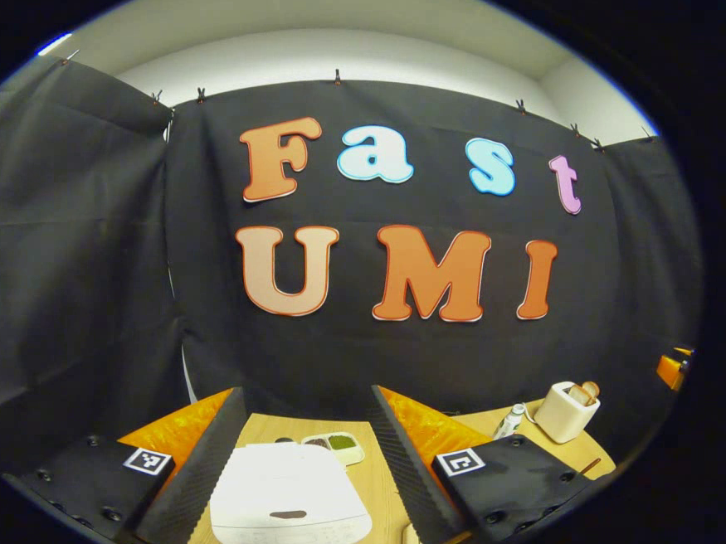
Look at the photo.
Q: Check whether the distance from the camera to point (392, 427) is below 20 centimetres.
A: Yep
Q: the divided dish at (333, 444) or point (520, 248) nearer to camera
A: The divided dish at (333, 444)
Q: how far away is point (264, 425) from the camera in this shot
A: 68.8 centimetres
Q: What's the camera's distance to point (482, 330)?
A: 83.1 centimetres
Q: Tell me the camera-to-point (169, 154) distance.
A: 72.5 centimetres
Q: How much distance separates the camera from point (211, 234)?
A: 80.3 centimetres
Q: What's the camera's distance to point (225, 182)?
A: 77.4 centimetres
